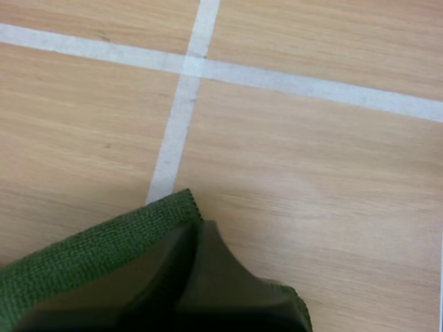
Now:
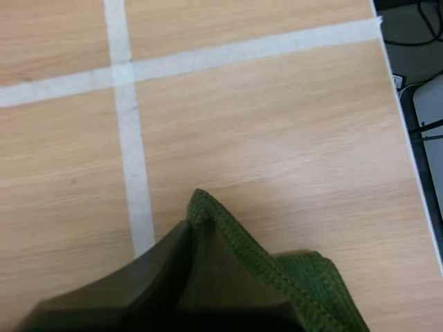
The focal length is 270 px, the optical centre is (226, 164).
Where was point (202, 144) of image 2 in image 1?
[241, 158]
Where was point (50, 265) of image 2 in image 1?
[54, 215]
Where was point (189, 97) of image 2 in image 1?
[246, 109]
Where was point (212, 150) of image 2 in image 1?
[248, 167]
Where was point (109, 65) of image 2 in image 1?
[184, 54]
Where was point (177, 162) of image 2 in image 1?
[211, 165]
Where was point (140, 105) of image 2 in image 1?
[197, 100]
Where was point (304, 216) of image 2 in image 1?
[314, 266]
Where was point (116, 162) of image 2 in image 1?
[155, 144]
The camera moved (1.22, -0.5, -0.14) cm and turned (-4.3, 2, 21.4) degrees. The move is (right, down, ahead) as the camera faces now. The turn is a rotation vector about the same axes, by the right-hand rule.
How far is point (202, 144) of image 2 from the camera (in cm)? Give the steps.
In image 1: (241, 158)
Lens distortion: small
Corrected for the turn = (241, 158) rotated by (4.3, -2, -21.4) degrees = (225, 135)
Shift in x = 225 - 202 = 23 px
Pixels from centre = 225 - 226 = -1 px
Depth = (focal length × move right - pixels from centre × move ahead) / shift = (270 × 1.22 - (-1) × (-0.14)) / 23 = (329.4 - 0.14) / 23 = 329.26 / 23 = 14.3 cm
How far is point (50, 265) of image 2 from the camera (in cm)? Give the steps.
In image 1: (54, 215)
Lens distortion: small
Corrected for the turn = (54, 215) rotated by (4.3, -2, -21.4) degrees = (71, 256)
Shift in x = 71 - 50 = 21 px
Pixels from centre = 71 - 226 = -155 px
Depth = (focal length × move right - pixels from centre × move ahead) / shift = (270 × 1.22 - (-155) × (-0.14)) / 21 = (329.4 - 21.7) / 21 = 307.7 / 21 = 14.7 cm
